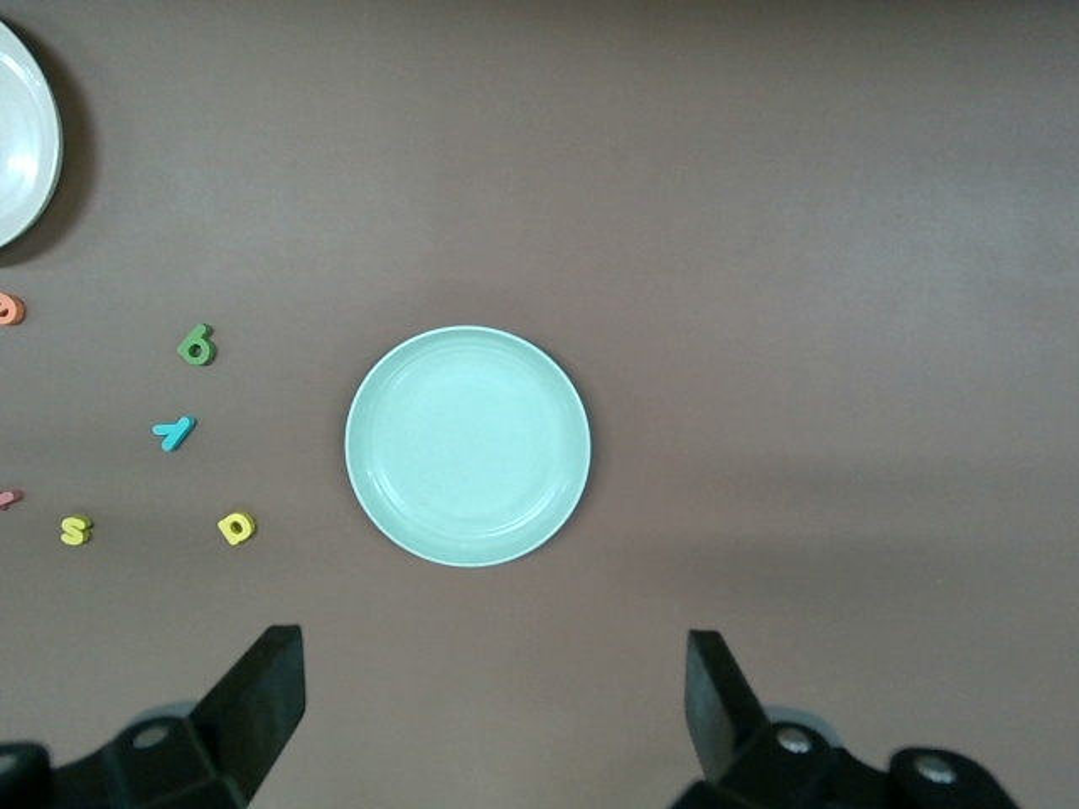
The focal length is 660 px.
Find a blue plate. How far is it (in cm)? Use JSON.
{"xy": [466, 430], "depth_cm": 54.6}
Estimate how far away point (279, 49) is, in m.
0.51
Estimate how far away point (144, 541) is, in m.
0.57
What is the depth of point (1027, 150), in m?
0.52
